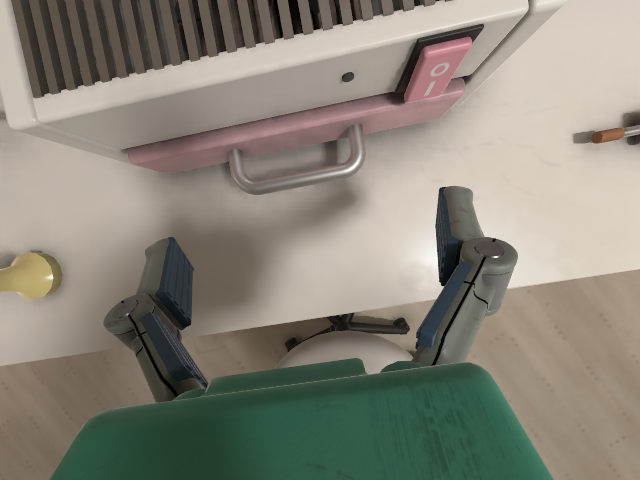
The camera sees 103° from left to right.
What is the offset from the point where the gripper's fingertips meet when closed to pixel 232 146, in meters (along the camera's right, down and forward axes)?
(-0.048, -0.054, 0.031)

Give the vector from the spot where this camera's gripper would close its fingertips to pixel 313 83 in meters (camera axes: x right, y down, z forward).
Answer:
(0.004, -0.070, -0.007)

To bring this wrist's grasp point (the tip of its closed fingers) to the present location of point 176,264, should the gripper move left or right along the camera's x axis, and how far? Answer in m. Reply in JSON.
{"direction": "left", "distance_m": 0.059}

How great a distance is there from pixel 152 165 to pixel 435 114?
0.188 meters

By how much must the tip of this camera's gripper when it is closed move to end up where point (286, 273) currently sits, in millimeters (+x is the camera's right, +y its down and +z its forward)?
(-20, 31, 79)

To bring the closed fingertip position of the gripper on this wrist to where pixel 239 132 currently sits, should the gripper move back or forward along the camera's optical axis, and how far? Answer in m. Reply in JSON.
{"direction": "forward", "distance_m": 0.024}

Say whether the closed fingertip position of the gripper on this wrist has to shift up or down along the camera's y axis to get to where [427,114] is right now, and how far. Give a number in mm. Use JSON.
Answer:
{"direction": "up", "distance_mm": 76}

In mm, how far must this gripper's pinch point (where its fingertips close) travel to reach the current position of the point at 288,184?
50

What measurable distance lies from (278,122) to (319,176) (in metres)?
0.039

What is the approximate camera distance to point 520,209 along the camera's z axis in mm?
191

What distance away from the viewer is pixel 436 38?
100 mm

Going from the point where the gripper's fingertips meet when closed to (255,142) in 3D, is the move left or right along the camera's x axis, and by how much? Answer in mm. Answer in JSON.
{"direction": "left", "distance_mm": 33}

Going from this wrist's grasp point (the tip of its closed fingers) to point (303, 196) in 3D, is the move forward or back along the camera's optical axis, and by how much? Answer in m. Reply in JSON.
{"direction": "forward", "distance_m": 0.074}

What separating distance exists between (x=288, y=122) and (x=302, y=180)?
3.4cm

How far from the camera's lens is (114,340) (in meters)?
0.219

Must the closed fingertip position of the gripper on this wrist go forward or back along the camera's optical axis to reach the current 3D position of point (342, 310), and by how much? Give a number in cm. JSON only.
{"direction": "forward", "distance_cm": 7.8}

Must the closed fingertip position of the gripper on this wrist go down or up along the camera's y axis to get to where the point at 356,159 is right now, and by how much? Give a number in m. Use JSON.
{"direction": "up", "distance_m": 0.046}

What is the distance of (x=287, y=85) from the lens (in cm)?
11.7

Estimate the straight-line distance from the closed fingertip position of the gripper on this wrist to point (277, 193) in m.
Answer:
0.086

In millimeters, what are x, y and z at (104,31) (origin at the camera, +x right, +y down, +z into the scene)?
(-93, -90, 109)
